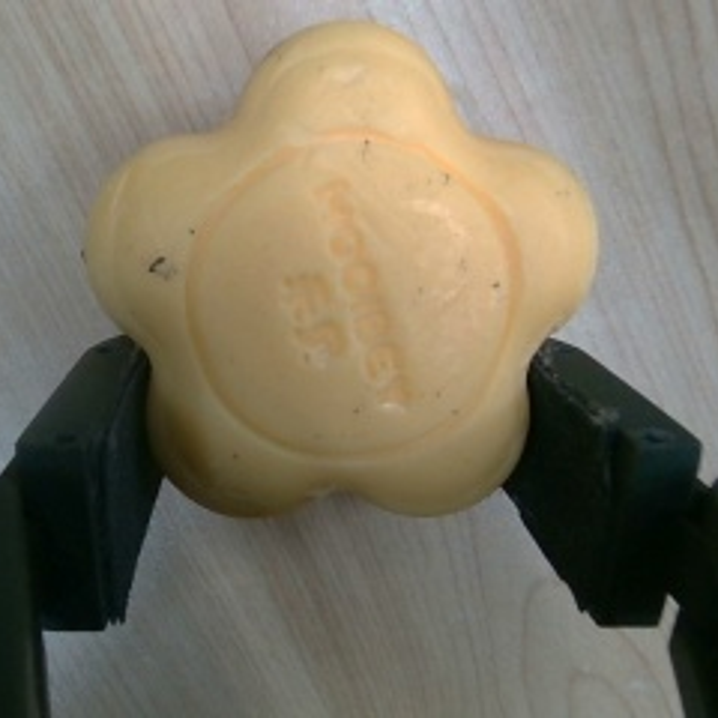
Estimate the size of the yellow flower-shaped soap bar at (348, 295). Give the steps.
Real size ≈ 5.5 cm
Endpoints: (154, 444), (537, 153)
Size in the image = √((537 - 154)² + (444 - 153)²) = 481 px
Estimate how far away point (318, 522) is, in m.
0.117
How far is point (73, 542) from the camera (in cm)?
6.8
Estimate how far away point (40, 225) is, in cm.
10.7
